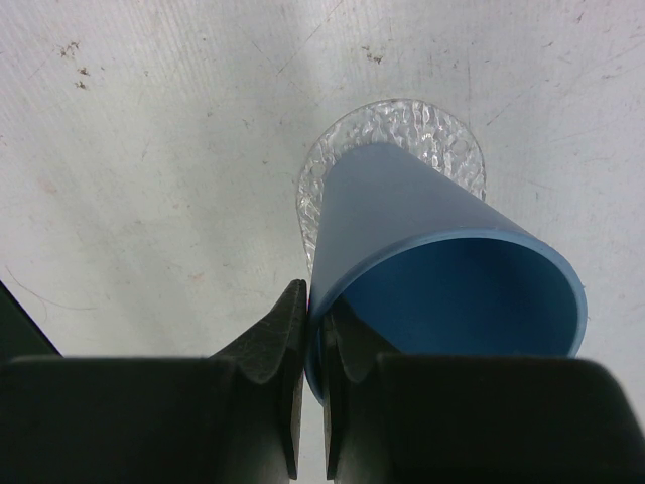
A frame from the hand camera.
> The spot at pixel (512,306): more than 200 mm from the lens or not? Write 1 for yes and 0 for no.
0
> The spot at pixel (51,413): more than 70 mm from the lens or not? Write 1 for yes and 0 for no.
0
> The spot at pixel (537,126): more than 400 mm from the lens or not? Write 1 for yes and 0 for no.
0
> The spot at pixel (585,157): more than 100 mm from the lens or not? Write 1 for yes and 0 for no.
1
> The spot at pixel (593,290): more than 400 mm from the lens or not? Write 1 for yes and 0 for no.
0
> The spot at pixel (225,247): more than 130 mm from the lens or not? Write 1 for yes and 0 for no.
1
